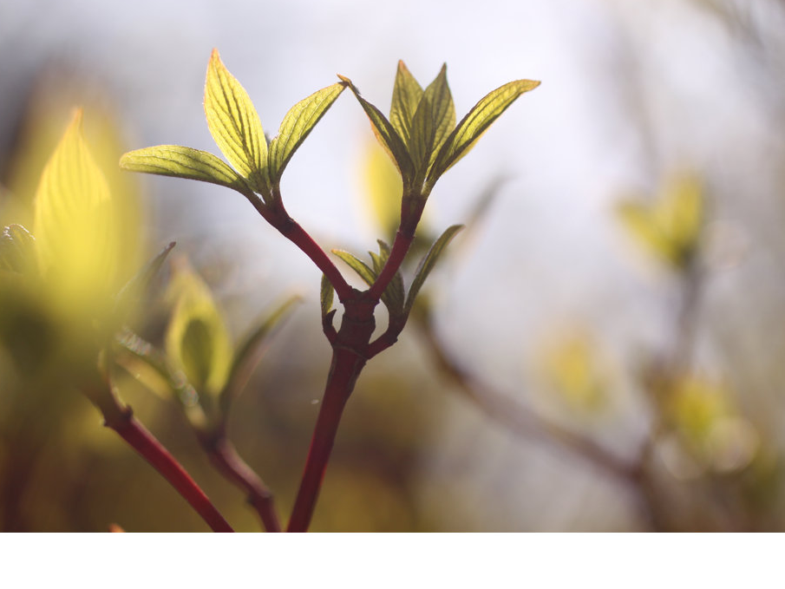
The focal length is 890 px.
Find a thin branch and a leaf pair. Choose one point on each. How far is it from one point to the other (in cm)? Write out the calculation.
Thin branch: at (155, 454), depth ≈ 14.7 cm
Leaf pair: at (237, 139), depth ≈ 14.0 cm
Offset in the image plane ≈ 5.4 cm
Depth offset = 14.7 - 14.0 = 0.7 cm
Straight-line distance = sqrt(offset in the image plane^2 + depth offset^2) = sqrt(5.4^2 + 0.7^2) = 5.4 cm
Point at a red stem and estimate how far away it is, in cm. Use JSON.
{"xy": [325, 433], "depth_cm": 14.8}
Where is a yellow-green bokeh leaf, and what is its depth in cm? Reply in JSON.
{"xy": [75, 226], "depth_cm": 14.0}
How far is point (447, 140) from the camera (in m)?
0.135
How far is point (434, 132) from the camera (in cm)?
13.6
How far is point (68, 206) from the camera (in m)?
0.141
